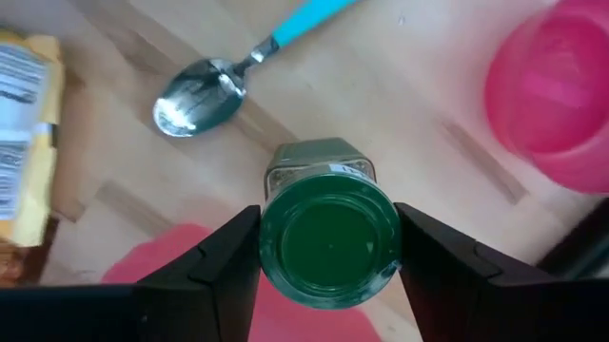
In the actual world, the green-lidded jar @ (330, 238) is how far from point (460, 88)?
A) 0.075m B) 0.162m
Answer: B
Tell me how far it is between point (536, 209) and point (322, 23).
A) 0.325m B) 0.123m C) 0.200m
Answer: C
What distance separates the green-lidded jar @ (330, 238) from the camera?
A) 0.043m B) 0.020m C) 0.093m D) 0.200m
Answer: C
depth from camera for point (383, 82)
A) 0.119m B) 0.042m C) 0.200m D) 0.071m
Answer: C
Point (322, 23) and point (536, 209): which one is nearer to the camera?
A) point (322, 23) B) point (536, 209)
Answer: A
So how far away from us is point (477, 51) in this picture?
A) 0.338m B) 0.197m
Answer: B
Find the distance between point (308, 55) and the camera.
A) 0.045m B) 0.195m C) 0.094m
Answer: B
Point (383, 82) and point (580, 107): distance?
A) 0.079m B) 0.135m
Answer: B
